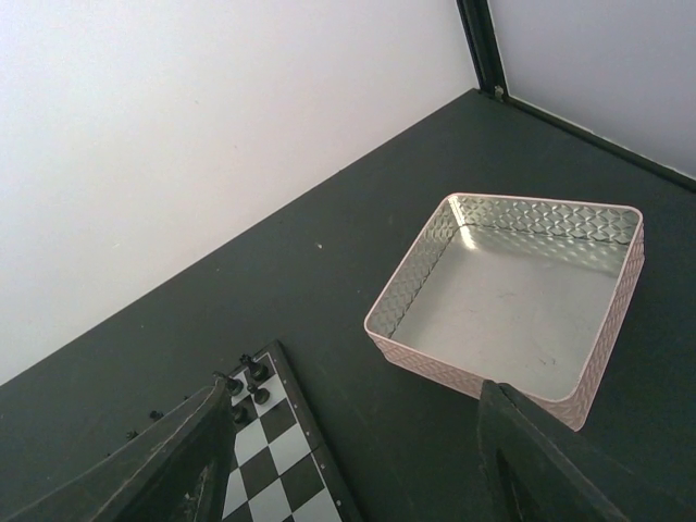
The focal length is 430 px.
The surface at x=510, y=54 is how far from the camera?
23.9 inches.
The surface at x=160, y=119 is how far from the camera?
22.7 inches.
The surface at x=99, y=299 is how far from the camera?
27.7 inches.
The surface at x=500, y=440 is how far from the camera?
3.2 inches.
